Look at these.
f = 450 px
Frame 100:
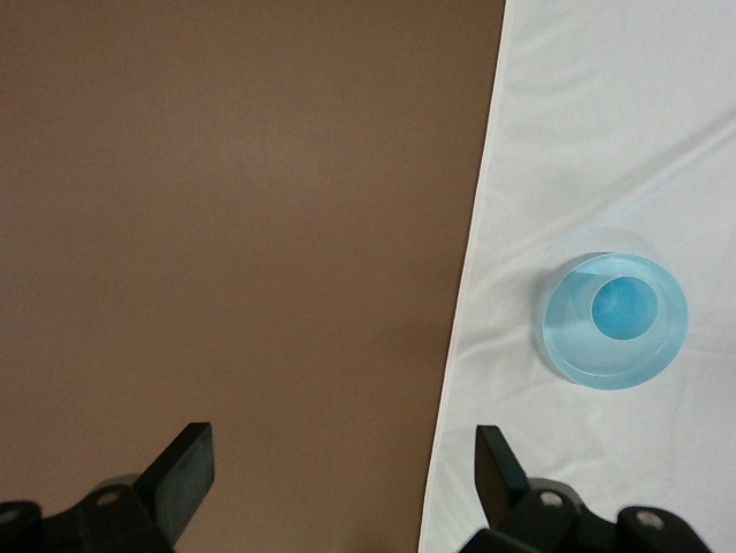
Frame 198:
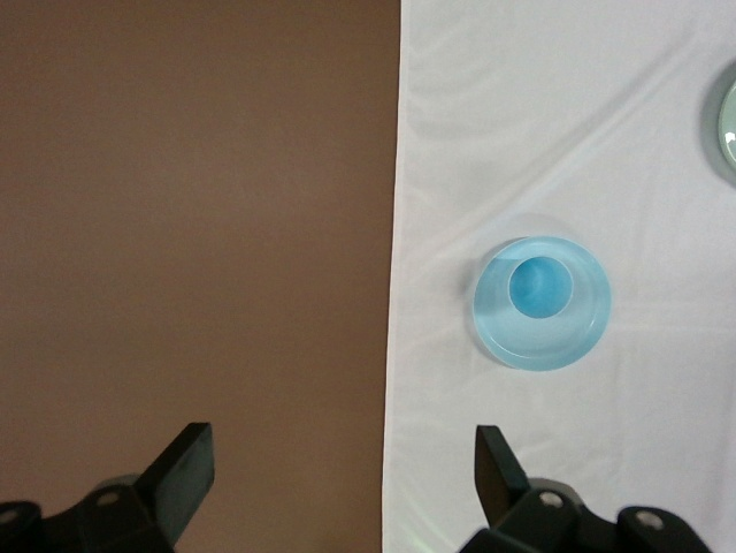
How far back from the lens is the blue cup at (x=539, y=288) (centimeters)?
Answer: 59.5 cm
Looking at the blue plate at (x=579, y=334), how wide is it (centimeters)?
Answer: 18.9 cm
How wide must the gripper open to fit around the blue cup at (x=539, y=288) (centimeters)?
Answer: 18.6 cm
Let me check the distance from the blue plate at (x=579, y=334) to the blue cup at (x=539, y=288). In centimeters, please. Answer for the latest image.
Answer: 9.1 cm
